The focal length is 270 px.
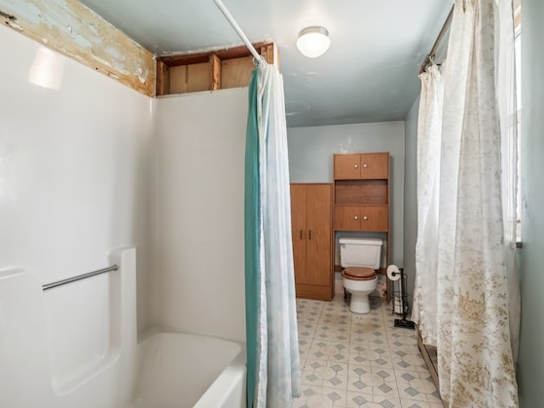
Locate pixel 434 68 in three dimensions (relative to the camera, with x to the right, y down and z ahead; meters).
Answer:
(1.08, -0.90, 1.72)

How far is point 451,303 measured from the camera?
121 cm

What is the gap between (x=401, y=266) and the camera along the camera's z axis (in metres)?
3.38

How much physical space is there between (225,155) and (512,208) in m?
1.51

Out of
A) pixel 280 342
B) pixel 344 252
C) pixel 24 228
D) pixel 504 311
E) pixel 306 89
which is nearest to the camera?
pixel 504 311

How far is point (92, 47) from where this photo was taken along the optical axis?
155 cm

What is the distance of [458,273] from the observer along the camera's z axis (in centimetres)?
103

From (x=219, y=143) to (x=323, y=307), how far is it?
2414 millimetres

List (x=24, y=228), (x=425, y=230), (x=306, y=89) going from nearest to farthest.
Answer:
(x=24, y=228)
(x=425, y=230)
(x=306, y=89)

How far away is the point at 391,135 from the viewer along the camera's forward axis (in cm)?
346

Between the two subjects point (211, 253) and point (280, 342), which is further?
point (211, 253)

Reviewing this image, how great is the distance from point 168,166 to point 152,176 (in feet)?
0.49

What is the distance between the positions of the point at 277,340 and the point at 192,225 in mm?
927

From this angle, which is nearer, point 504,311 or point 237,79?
point 504,311

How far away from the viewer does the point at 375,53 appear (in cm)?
185

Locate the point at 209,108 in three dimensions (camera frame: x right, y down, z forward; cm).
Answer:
(-42, -65, 182)

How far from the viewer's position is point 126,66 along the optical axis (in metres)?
1.77

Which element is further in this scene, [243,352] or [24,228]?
[243,352]

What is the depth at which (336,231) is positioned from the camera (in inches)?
144

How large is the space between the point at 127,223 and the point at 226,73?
48.7 inches

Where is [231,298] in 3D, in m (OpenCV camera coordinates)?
(-0.27, 0.62, 1.78)

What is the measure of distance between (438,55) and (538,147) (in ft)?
4.07

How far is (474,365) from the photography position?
983 mm
